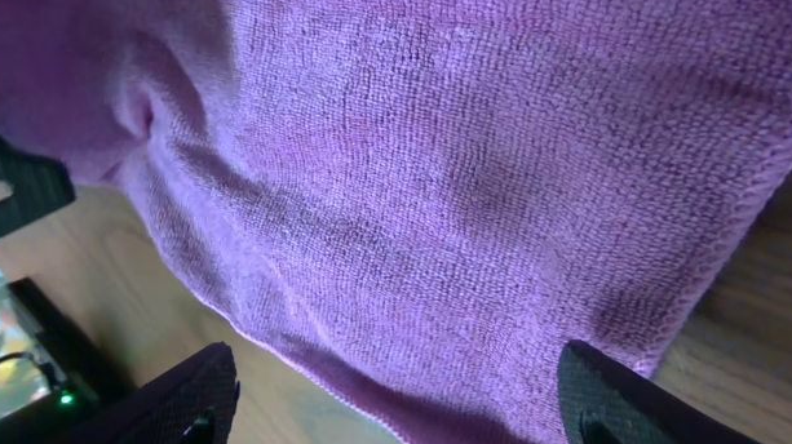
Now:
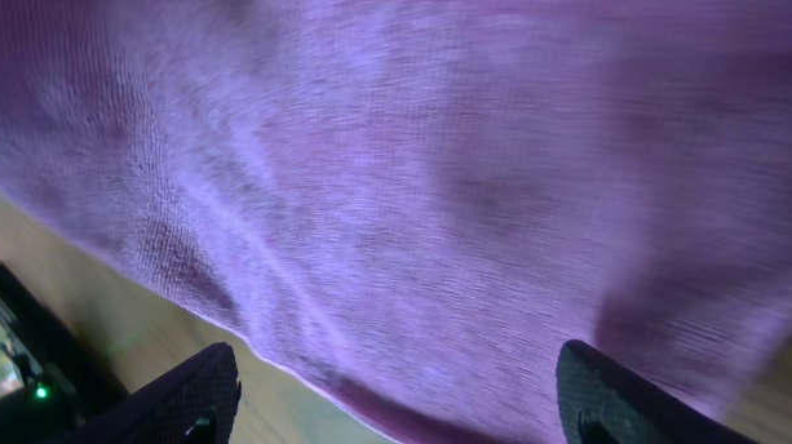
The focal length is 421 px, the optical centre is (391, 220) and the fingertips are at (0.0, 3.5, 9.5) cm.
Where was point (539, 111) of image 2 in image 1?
[493, 115]
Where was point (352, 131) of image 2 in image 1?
[326, 134]
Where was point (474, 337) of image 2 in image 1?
[434, 324]
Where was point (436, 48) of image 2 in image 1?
[395, 58]
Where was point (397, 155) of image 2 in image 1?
[366, 155]
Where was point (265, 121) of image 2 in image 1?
[248, 126]
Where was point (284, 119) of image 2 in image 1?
[265, 124]
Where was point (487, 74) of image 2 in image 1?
[442, 81]
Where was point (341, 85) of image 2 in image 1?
[316, 93]
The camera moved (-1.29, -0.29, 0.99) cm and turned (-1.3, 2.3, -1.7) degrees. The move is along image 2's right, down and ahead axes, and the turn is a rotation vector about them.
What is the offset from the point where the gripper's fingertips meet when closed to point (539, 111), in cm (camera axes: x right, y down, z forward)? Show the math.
Same point in image 1: (493, 115)
Lens distortion: small
With the camera's turn undone = (493, 115) rotated by (1.3, -2.3, 1.7) degrees = (479, 109)
Disparity in x = 479 - 539 = -60 px
Pixels from centre = 479 - 391 = 88 px
Depth = (focal length * move right - pixels from centre * move ahead) / disparity = (421 * (-1.29) - 88 * 0.99) / (-60) = (-543.09 - 87.12) / (-60) = -630.21 / (-60) = 10.5 cm
Right of the camera = (x - centre x) * depth / focal length = (539 - 391) * 10.5 / 421 = 3.7 cm
Down from the camera = (y - centre y) * depth / focal length = (111 - 220) * 10.5 / 421 = -2.7 cm
From the fingertips = (right, down, depth) - fingertips = (3.7, -2.7, 10.5) - (0.0, 3.5, 9.5) = (3.7, -6.2, 1.0) cm
Would closing now pinch that exact spot? no
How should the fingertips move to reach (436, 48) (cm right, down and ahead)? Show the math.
Same point in image 1: (395, 58)
Lens distortion: small
With the camera's turn undone = (395, 58) rotated by (1.3, -2.3, 1.7) degrees = (383, 47)
Disparity in x = 383 - 436 = -53 px
Pixels from centre = 383 - 391 = -8 px
Depth = (focal length * move right - pixels from centre * move ahead) / disparity = (421 * (-1.29) - (-8) * 0.99) / (-53) = (-543.09 - (-7.92)) / (-53) = -535.17 / (-53) = 10.1 cm
Right of the camera = (x - centre x) * depth / focal length = (436 - 391) * 10.1 / 421 = 1.1 cm
Down from the camera = (y - centre y) * depth / focal length = (48 - 220) * 10.1 / 421 = -4.1 cm
From the fingertips = (right, down, depth) - fingertips = (1.1, -4.1, 10.1) - (0.0, 3.5, 9.5) = (1.1, -7.6, 0.6) cm
Would closing now pinch that exact spot? no
